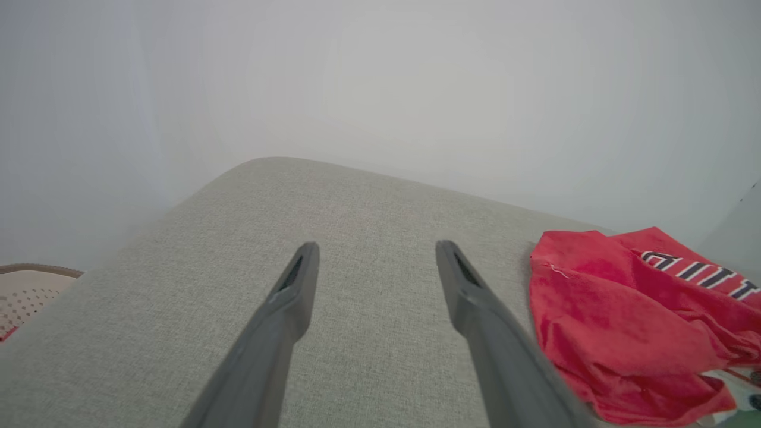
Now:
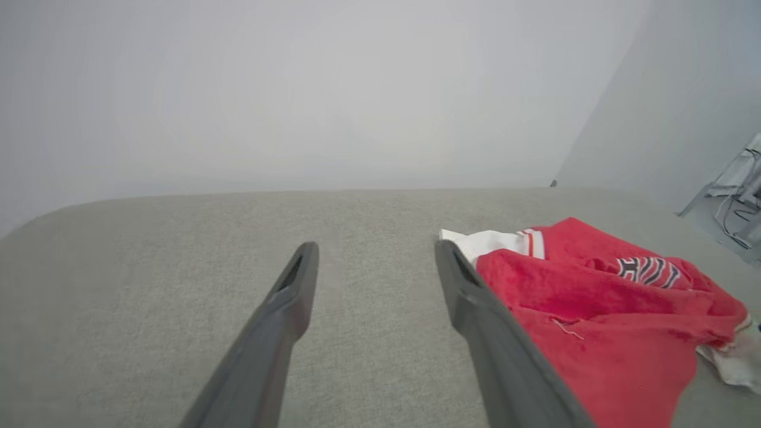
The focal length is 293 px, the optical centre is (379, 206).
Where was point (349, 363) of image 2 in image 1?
hidden
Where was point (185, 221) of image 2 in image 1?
[359, 177]
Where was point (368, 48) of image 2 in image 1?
[520, 81]
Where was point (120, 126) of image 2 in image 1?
[323, 112]
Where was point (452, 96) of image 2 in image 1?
[590, 134]
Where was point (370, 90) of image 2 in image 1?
[512, 116]
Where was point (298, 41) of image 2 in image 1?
[465, 69]
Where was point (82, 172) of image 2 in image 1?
[287, 139]
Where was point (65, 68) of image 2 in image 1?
[305, 66]
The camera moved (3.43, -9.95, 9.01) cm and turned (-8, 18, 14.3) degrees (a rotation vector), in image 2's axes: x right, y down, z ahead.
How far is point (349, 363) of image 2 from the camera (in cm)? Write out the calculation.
In image 1: hidden, so can't triangulate
Estimated depth: about 22.3 cm
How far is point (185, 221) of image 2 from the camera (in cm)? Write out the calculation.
In image 1: (359, 177)
Lens distortion: small
With the camera's turn undone = (359, 177) rotated by (8, -18, -14.3) degrees = (247, 150)
Shift in y = 150 - 221 = -71 px
Pixels from centre = 150 - 206 = -56 px
Depth = (focal length * move down - pixels from centre * move ahead) / shift = (293 * (-9.95) - (-56) * 9.01) / (-71) = (-2915.35 - (-504.56)) / (-71) = -2410.79 / (-71) = 34.0 cm
